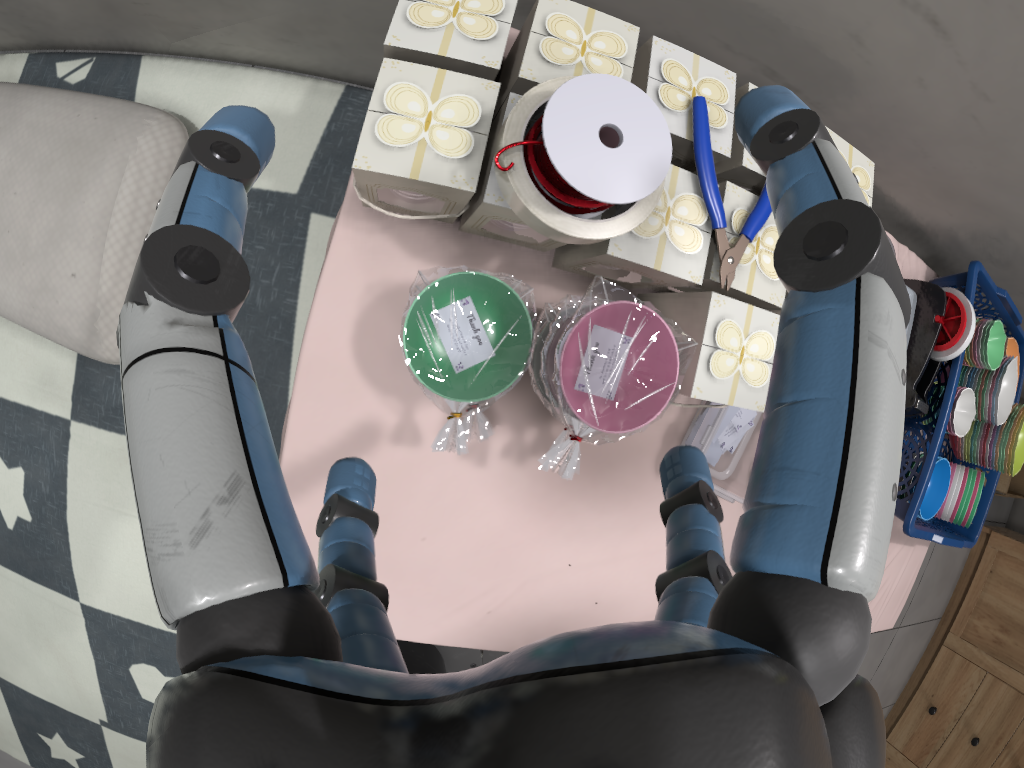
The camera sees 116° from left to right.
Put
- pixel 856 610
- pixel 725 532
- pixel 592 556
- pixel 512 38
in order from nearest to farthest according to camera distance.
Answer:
pixel 856 610 < pixel 512 38 < pixel 592 556 < pixel 725 532

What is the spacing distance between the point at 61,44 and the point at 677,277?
1.001 m

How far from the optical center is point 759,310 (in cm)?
32.9

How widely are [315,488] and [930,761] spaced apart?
224.1 centimetres

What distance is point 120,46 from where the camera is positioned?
0.495 metres

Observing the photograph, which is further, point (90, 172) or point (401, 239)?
point (90, 172)

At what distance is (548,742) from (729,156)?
36.8 cm

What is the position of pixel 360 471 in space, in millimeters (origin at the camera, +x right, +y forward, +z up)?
(-54, 171, -31)

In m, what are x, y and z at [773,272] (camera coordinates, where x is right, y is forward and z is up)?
(0.190, 0.326, 0.081)

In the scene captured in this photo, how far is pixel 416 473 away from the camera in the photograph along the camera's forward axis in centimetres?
40.5

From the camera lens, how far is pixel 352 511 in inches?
6.09

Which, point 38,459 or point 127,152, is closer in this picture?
point 127,152

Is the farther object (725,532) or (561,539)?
(725,532)

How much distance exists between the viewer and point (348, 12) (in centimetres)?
42.8

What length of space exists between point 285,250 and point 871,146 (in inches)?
29.04

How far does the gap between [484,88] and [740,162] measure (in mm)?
188

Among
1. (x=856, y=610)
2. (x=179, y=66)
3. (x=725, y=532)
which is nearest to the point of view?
(x=856, y=610)

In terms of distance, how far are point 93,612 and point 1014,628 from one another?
2.517 metres

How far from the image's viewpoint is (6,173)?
403 millimetres

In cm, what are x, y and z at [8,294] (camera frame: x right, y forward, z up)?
(-71.2, 44.9, 12.7)

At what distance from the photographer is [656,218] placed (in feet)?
0.983

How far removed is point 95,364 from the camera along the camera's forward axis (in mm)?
581

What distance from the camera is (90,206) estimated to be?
0.461 m
